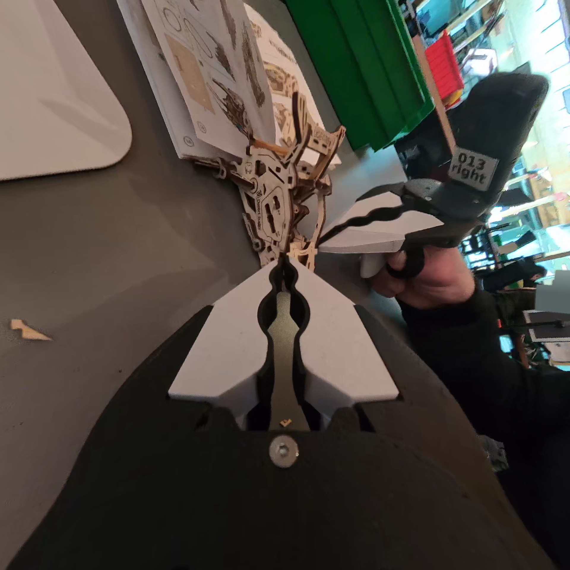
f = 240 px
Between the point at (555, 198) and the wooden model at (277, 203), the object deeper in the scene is the point at (555, 198).
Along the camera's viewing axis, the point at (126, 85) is 13 cm out.
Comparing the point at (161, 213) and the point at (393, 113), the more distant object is the point at (393, 113).
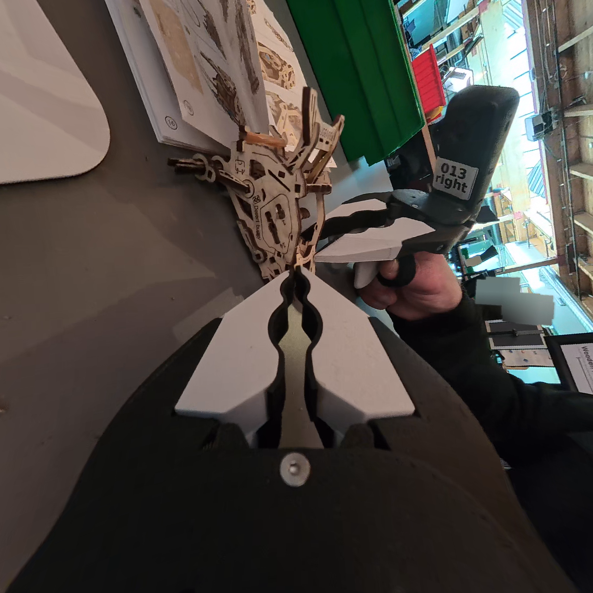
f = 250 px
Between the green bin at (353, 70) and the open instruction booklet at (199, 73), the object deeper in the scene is the green bin.
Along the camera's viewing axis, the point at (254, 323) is 9 cm out.
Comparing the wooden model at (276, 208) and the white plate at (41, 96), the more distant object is the wooden model.
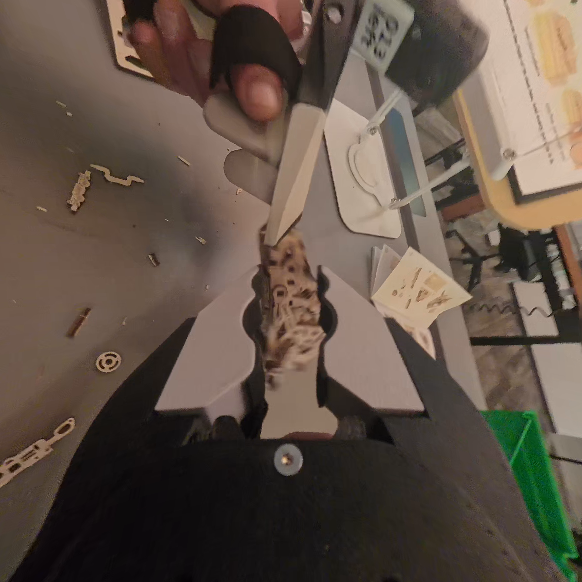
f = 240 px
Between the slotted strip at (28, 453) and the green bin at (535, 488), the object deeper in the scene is the green bin.
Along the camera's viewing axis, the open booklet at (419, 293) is 38 cm out.
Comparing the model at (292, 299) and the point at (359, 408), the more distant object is the model at (292, 299).
